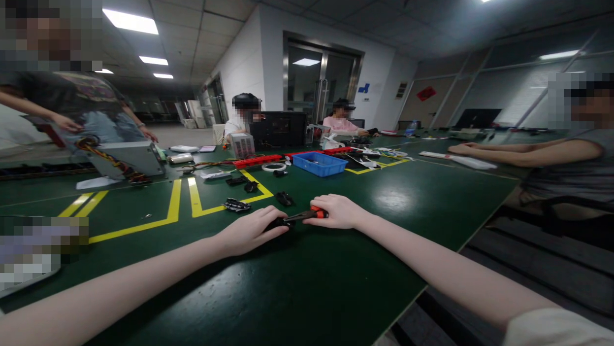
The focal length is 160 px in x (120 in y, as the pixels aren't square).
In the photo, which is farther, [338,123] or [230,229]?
[338,123]

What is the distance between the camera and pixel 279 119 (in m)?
0.90

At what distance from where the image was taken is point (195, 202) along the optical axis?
38.1 centimetres

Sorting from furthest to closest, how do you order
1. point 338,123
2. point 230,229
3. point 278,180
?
point 338,123 → point 278,180 → point 230,229

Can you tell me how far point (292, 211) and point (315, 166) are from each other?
0.27 m

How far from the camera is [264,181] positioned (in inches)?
20.70

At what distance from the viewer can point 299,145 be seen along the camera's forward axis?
3.499 feet

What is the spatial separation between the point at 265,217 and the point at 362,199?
46.75 inches

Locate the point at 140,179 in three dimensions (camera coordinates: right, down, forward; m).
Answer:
(-0.530, 0.028, 0.440)

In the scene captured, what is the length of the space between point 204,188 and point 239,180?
0.11 m

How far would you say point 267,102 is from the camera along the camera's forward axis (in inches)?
109.97

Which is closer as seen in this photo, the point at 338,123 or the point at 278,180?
the point at 278,180

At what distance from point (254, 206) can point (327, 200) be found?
0.583ft

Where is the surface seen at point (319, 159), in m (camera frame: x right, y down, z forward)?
(0.054, -0.083, 0.726)

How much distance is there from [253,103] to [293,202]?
112.5cm

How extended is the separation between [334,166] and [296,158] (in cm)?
16.6

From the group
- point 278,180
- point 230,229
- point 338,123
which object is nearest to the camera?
point 230,229

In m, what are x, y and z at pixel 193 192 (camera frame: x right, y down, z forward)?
(-0.333, 0.078, 0.426)

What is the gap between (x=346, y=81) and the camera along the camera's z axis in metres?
3.85

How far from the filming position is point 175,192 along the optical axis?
422mm

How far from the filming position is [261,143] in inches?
39.43

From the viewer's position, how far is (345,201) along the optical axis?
334mm
